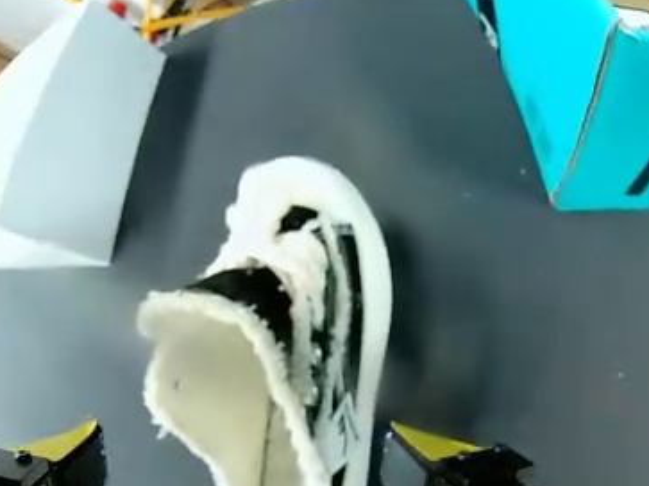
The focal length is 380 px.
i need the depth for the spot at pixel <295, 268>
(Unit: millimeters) 178 mm or so.
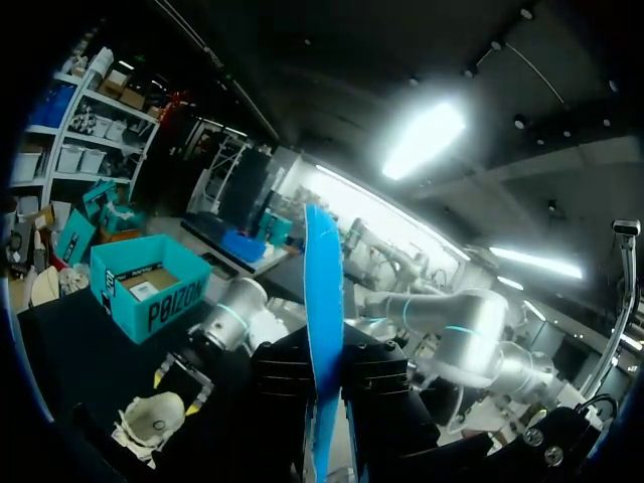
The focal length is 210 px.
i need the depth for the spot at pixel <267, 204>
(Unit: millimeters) 2068 mm or so.
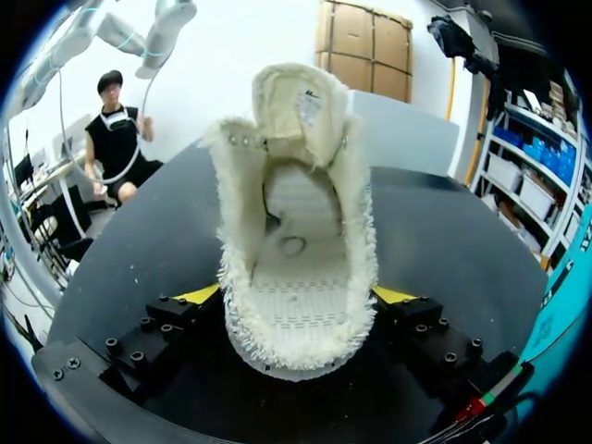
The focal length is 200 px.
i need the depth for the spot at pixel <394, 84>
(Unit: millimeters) 1142 mm or so.
